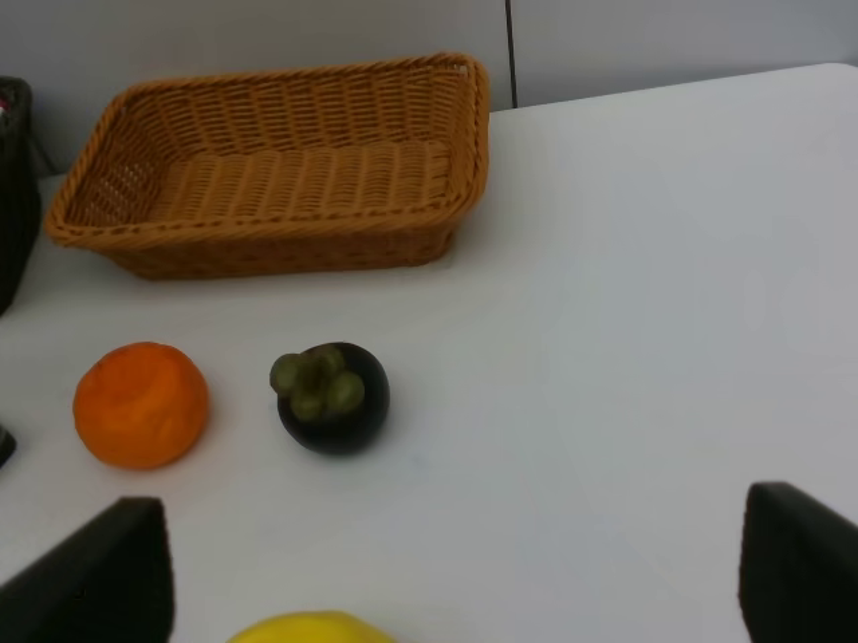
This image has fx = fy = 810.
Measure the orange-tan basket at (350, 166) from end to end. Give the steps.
True size ~ 29.1 cm
Endpoints: (61, 187), (486, 154)
Size in the image = sqrt((486 - 61)**2 + (187 - 154)**2) = 426 px
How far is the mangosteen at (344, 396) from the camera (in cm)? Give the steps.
True size ~ 6.0 cm
Endpoints: (279, 415), (387, 385)
Size in the image = sqrt((387 - 279)**2 + (415 - 385)**2) = 112 px
Depth = focal length * true size / size in the image = 810 * 6.0 / 112 = 43.4 cm
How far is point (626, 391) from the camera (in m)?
0.461
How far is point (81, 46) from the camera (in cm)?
67.8
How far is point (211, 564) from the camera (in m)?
0.422
